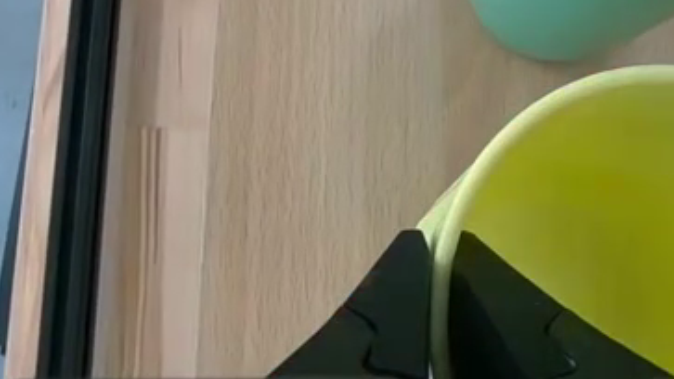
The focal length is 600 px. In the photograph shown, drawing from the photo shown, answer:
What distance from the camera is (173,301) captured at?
336mm

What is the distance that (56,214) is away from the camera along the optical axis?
327mm

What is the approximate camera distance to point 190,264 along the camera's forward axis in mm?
337

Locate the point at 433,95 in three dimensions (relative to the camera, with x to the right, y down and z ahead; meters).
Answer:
(0.032, -0.031, 0.198)

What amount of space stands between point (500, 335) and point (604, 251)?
3.43 inches

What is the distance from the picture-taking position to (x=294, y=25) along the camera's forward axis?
0.664 feet

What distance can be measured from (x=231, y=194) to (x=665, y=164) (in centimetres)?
12.8

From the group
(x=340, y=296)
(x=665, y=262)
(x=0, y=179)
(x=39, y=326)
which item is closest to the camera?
(x=665, y=262)

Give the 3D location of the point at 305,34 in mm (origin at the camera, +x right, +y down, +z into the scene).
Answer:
(-10, -52, 202)

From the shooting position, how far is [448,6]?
20.1 centimetres

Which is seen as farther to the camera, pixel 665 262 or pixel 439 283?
pixel 665 262

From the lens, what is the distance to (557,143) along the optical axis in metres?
0.117

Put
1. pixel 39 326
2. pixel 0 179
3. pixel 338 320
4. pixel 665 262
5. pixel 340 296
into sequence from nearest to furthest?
1. pixel 338 320
2. pixel 665 262
3. pixel 340 296
4. pixel 39 326
5. pixel 0 179

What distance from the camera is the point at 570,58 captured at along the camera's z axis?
0.190m

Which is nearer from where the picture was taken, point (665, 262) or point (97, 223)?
point (665, 262)

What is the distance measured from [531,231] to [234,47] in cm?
11.7

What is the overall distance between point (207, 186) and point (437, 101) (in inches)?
3.15

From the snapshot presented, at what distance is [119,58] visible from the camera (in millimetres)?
350

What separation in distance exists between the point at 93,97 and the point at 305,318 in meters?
0.211

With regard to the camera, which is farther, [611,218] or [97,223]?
[97,223]

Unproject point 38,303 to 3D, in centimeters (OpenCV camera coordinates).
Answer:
(-15.1, 5.7, 32.1)

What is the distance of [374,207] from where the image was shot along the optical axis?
19.4 cm
